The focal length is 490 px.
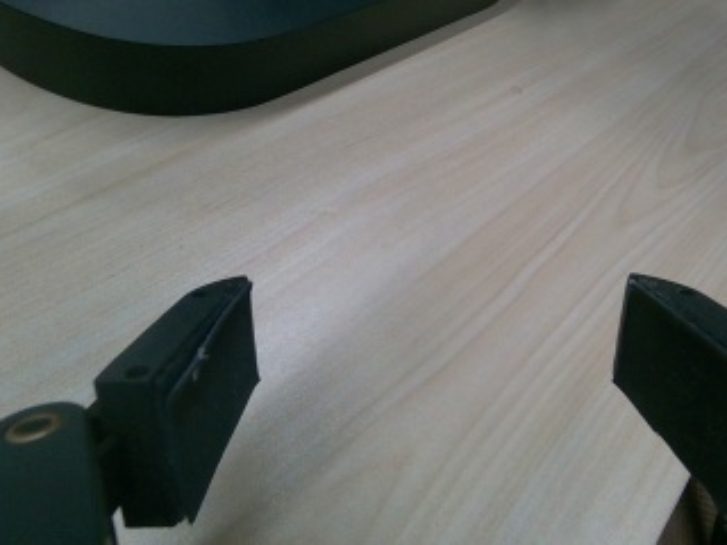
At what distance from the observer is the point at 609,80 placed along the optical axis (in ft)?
0.85

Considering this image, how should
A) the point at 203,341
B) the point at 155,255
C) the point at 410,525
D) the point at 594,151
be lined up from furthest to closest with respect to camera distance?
the point at 594,151 > the point at 155,255 > the point at 410,525 > the point at 203,341

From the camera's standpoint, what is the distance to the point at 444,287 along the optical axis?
168 millimetres

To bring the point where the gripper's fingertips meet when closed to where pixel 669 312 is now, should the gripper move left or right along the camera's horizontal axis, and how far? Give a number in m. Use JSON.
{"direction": "right", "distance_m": 0.034}

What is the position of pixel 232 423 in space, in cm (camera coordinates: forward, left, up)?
(8.9, 2.3, -2.7)

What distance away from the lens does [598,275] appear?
0.19 meters

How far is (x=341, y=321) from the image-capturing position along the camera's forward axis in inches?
6.04

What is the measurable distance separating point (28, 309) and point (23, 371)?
0.02m

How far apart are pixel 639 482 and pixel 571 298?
64mm

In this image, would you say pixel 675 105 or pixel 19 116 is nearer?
pixel 19 116

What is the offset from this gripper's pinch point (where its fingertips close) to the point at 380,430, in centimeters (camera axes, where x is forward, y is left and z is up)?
(2.6, 1.1, -3.7)

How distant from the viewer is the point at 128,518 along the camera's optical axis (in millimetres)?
71

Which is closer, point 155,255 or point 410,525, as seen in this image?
point 410,525

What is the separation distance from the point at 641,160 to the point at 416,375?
0.17 m

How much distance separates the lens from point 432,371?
152mm

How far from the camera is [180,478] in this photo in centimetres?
7.0

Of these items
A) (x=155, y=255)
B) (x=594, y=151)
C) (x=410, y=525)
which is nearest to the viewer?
(x=410, y=525)

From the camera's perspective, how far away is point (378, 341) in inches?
6.01

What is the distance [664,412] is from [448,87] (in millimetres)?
180

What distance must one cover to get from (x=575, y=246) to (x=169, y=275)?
0.15 meters

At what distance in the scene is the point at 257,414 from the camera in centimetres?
13.4

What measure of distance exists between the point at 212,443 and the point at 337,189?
0.11 metres

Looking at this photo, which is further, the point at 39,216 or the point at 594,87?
the point at 594,87

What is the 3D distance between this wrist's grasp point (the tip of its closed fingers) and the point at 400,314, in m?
0.05

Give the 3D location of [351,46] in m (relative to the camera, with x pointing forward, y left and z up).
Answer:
(0.203, 0.005, 0.093)

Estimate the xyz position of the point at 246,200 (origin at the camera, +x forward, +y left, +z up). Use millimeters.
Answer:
(167, 39, 24)

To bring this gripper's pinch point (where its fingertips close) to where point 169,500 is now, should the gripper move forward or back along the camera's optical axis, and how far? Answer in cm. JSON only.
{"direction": "back", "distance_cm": 4.3}
